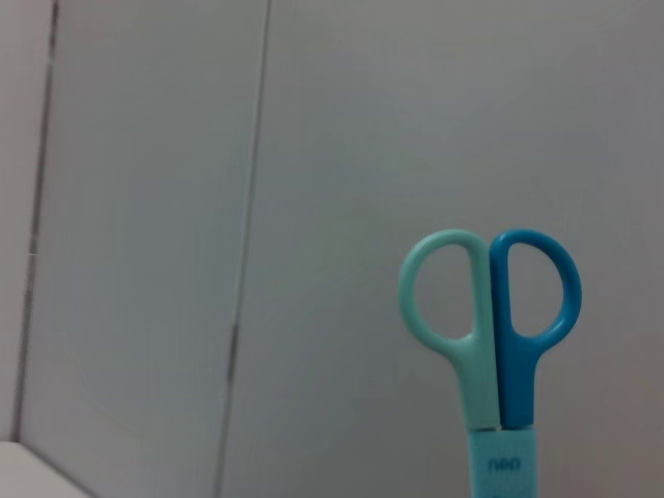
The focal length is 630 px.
Is it the point at 450,432 or the point at 64,48 that's closer to the camera? Answer in a sentence.
The point at 450,432 is closer.
Checking: how far is the point at 31,22 from my camera right now? Tell me briefly.
Approximately 75.3 centimetres.
closer one? the point at 611,125 / the point at 360,408
Tell me briefly.
Should be the point at 611,125.
What's the depth of the point at 245,396 in this frame? Tell me briefly.
Maybe 48.3 centimetres.
The point at 426,186 — depth? Tell me briefly.
Looks like 37.8 centimetres.
I'd like to know the distance between the point at 611,125 and the point at 360,408. Answer in a sentence.
I'd say 22.3 centimetres.
